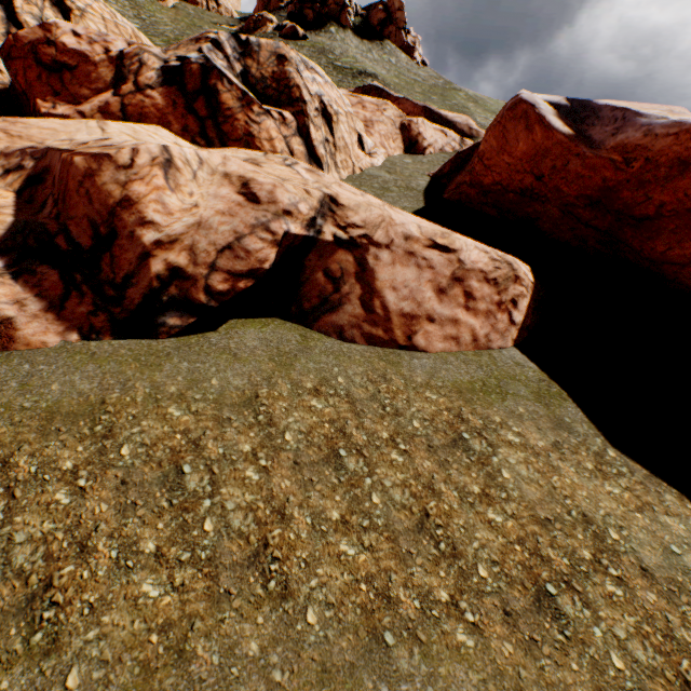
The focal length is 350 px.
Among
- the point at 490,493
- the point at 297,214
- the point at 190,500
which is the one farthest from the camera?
the point at 297,214

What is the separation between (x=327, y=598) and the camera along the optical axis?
210 inches

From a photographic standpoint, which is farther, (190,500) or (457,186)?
(457,186)

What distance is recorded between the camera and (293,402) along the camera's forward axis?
314 inches

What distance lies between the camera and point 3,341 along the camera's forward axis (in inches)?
286

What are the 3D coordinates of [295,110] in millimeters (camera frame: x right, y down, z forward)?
(-2666, -12468, 18344)

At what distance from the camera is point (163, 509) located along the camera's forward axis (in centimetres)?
584

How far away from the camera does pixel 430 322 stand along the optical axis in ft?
34.0

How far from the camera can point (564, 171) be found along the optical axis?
1525cm

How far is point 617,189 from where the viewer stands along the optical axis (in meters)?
13.9

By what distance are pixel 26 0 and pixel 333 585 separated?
1247 inches

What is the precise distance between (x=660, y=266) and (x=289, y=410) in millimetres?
16467

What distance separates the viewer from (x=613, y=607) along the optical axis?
5.85m

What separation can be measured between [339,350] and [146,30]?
56.8 m

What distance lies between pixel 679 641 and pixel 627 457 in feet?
12.0

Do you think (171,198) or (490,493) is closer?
(490,493)

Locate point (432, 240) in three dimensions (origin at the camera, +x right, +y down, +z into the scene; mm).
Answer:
(2759, -3342, 10969)

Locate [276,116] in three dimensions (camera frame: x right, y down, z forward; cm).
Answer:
(-349, -1169, 1761)

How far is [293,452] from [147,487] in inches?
103

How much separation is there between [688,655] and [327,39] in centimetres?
7240

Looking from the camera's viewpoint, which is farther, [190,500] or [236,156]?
[236,156]

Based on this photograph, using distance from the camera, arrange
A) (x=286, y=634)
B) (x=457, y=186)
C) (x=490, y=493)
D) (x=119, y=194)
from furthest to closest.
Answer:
1. (x=457, y=186)
2. (x=119, y=194)
3. (x=490, y=493)
4. (x=286, y=634)

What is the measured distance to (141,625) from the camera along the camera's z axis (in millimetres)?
4758
